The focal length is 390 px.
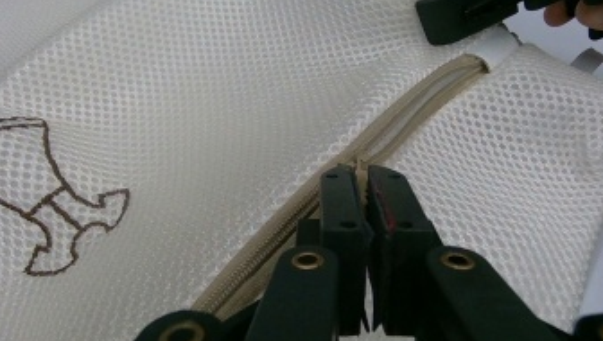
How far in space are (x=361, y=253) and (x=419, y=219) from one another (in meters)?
0.014

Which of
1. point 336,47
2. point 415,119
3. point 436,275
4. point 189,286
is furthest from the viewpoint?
point 336,47

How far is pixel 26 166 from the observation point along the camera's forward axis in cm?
17.7

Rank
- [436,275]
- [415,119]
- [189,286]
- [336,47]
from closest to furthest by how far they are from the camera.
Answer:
1. [436,275]
2. [189,286]
3. [415,119]
4. [336,47]

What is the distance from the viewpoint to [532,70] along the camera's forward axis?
0.177m

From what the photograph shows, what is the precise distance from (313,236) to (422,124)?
0.097m

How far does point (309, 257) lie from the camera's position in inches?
2.86

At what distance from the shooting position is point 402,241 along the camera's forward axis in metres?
0.075

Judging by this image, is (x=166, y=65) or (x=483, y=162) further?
(x=166, y=65)

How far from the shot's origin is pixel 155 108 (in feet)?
0.692

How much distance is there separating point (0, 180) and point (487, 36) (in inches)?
9.33

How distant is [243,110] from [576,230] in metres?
0.167

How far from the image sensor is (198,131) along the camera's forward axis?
0.674ft

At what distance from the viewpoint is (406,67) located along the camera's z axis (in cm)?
18.4

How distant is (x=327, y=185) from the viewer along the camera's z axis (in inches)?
3.83

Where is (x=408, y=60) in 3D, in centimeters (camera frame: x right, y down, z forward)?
(5.3, -5.4, 18.9)

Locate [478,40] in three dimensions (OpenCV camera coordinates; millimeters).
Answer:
(90, -66, 194)

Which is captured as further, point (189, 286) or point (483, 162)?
point (483, 162)

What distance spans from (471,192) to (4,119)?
21.4cm

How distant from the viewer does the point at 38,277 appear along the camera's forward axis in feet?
0.530

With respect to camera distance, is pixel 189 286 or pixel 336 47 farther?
pixel 336 47

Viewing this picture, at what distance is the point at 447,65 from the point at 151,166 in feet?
0.494

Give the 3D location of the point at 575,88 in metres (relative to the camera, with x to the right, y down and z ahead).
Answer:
(0.126, -0.038, 0.172)
